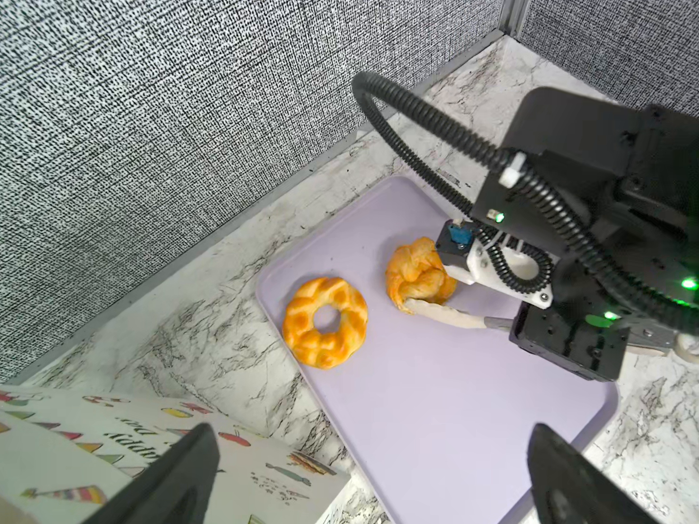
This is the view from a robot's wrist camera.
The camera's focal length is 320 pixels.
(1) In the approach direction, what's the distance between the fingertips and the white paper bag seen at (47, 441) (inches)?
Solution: around 1.7 in
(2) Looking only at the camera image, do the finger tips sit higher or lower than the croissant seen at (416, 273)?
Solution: lower
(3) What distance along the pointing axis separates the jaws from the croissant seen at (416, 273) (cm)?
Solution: around 26.6 cm
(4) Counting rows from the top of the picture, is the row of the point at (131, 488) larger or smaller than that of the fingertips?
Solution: larger
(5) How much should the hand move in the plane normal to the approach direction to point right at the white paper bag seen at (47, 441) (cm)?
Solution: left 15.6 cm and down 5.6 cm
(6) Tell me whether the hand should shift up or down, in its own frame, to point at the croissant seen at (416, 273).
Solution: down
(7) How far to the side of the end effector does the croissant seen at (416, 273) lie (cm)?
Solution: right 6.1 cm
